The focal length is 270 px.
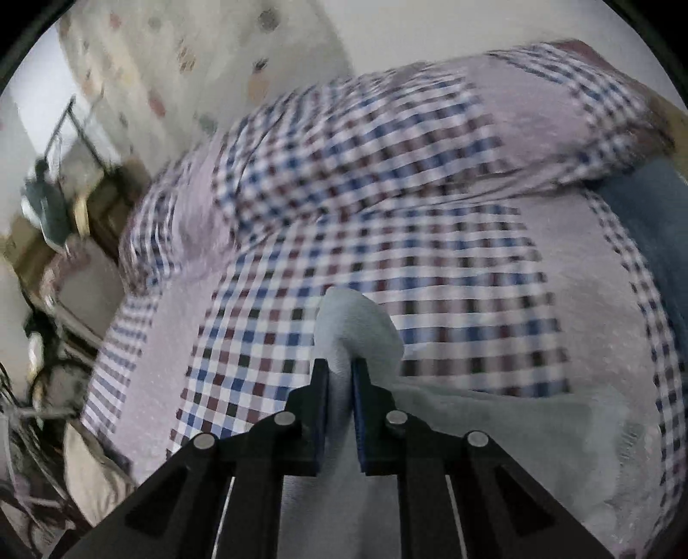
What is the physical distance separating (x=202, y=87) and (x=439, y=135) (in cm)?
92.0

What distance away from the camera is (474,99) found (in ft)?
1.358

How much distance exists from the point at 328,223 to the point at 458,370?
46.1 centimetres

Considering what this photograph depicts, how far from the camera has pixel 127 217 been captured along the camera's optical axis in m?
1.024

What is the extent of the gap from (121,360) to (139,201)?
2.394 feet

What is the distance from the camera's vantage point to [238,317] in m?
0.587

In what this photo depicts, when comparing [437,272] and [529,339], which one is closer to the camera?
[529,339]

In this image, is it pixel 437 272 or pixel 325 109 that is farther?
pixel 325 109

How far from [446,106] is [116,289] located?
1.566 meters

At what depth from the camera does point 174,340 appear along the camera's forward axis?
62.0cm

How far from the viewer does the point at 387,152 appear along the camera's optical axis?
0.500 meters

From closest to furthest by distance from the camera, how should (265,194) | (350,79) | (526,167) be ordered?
(526,167), (265,194), (350,79)

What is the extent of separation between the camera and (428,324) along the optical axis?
44.0 centimetres

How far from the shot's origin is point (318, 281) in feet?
1.875

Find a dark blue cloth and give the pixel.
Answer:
[658, 224]

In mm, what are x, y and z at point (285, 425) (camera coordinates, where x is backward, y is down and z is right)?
(-75, 39, -17)

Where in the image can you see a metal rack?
[59, 126]

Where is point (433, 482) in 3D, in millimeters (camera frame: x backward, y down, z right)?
(-51, 44, 22)

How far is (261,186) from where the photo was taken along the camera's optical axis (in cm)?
58.7
